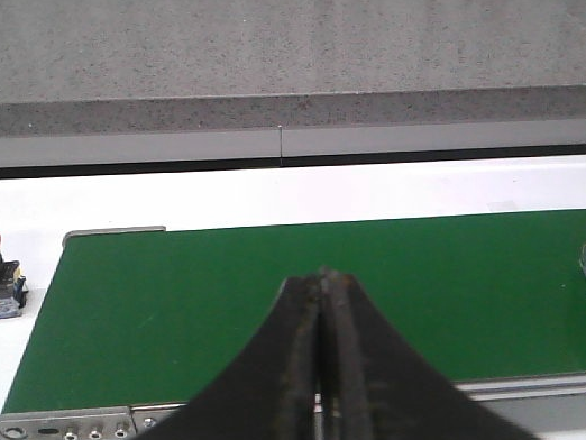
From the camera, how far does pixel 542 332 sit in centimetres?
36.7

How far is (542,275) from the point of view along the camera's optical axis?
40.3 cm

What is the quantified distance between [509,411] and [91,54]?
1.789ft

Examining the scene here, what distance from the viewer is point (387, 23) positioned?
0.681 m

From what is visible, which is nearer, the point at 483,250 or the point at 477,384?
the point at 477,384

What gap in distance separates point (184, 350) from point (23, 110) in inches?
13.13

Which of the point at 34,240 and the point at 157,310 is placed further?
the point at 34,240

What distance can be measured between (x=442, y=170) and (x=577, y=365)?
0.304 metres

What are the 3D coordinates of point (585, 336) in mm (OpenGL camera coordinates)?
(192, -76, -364)

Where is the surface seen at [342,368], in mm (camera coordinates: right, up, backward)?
(7, -21, -79)

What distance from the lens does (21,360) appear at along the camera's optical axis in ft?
1.199

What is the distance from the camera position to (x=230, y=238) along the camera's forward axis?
443 millimetres

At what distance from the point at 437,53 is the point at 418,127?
0.309 feet

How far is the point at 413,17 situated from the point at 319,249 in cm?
40.6

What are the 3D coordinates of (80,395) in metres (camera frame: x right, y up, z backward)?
(-0.127, -0.104, -0.346)

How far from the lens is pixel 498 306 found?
385mm

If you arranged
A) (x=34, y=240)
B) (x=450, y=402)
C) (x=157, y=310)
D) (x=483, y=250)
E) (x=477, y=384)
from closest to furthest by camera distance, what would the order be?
(x=450, y=402), (x=477, y=384), (x=157, y=310), (x=483, y=250), (x=34, y=240)

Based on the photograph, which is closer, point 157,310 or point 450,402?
point 450,402

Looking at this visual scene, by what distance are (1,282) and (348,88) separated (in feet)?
1.173

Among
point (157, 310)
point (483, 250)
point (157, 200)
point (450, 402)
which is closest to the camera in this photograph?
point (450, 402)

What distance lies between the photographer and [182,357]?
364 millimetres

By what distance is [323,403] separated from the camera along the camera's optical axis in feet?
0.347

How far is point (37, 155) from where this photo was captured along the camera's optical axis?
1.978 ft
